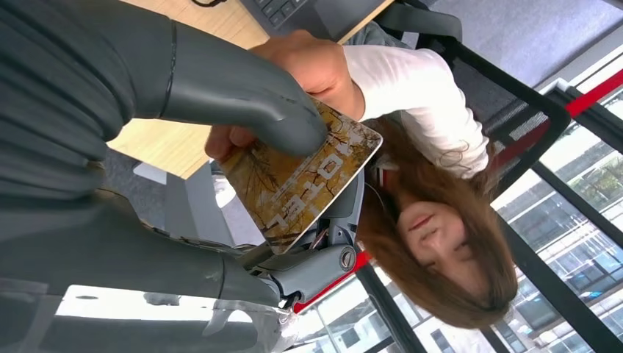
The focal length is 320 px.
Please tell me the depth of pixel (x=333, y=35) as seen from the camera. In cm, please.
59 cm
Range to pixel (x=518, y=255) (cm)?
272 cm
If you measured straight from pixel (x=518, y=255) to pixel (x=333, y=35) with a ruler, what would you get (cm)?
291 cm
